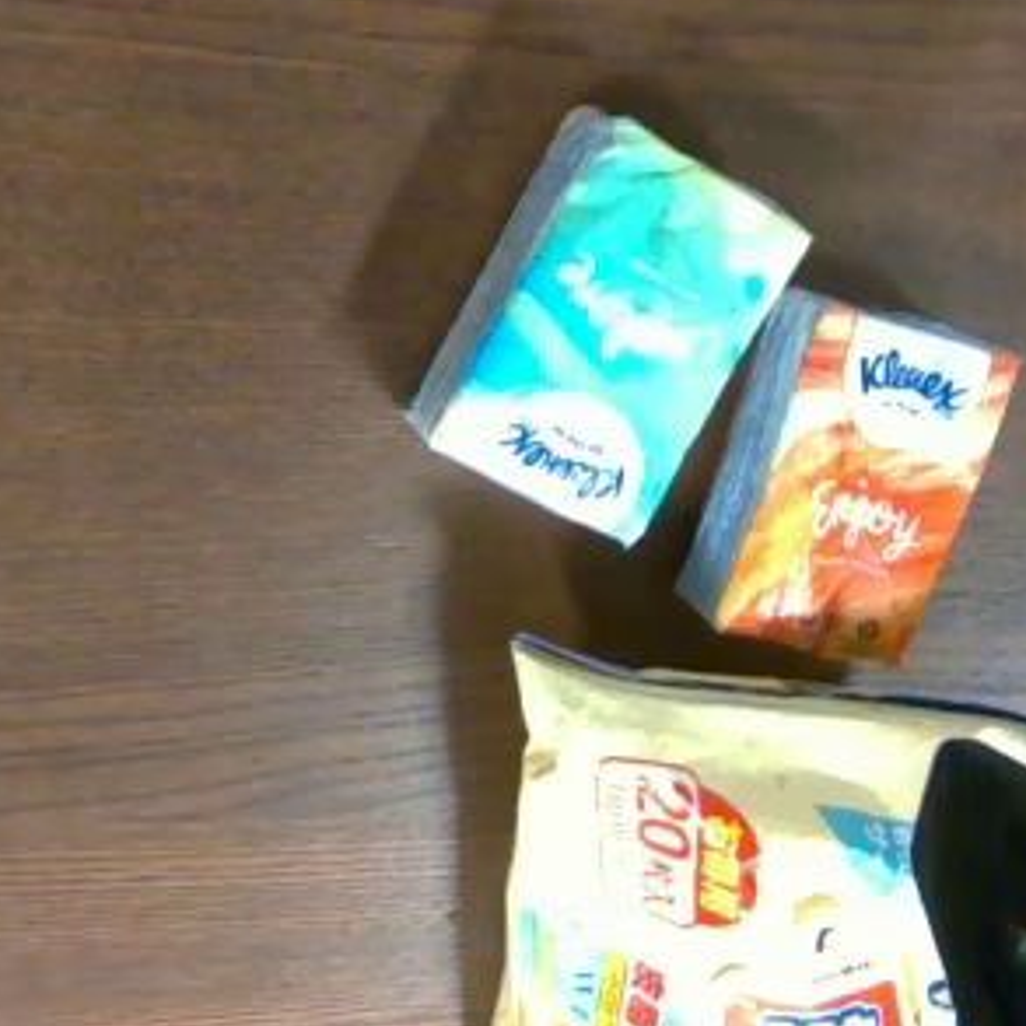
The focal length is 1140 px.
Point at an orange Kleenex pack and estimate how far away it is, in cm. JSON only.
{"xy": [873, 404], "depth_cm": 23.6}
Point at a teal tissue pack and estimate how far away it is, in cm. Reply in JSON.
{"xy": [649, 250], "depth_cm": 22.2}
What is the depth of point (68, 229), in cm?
22.8
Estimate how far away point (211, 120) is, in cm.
22.8
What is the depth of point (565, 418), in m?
0.23
